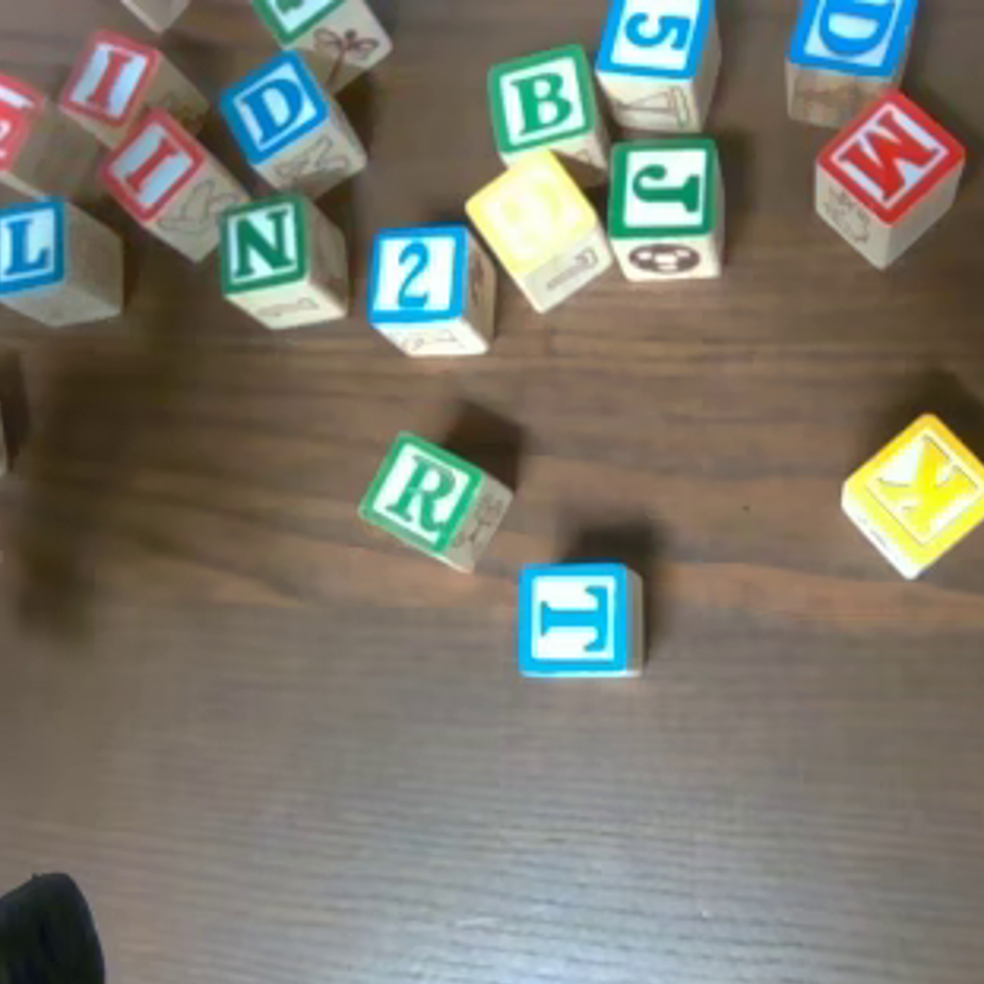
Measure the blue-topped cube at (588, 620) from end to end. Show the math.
Real span ≈ 3.3 cm
Edges: (520, 620), (640, 620)
Apparent span = 640 - 520 = 120 px
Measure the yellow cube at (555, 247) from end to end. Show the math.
Real span ≈ 4.0 cm
Edges: (505, 175), (583, 287)
Apparent span = √((583 - 505)² + (287 - 175)²) = 136 px
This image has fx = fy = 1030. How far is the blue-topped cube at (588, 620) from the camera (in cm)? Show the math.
Depth = focal length · real span / apparent span = 1030 · 3.3 / 120 = 28.3 cm
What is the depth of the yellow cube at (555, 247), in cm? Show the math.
Depth = focal length · real span / apparent span = 1030 · 4.0 / 136 = 30.3 cm
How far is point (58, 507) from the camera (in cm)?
35.7
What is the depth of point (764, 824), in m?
0.29
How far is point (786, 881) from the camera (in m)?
0.29
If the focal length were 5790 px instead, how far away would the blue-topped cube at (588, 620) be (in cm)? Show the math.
Depth = focal length · real span / apparent span = 5790 · 3.3 / 120 = 159.2 cm
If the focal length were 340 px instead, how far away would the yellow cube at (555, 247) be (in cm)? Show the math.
Depth = focal length · real span / apparent span = 340 · 4.0 / 136 = 10.0 cm
